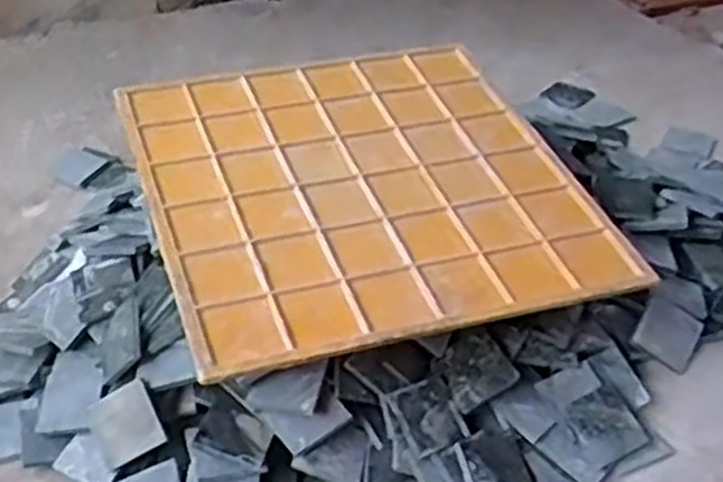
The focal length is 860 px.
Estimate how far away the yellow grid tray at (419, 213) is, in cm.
67.2
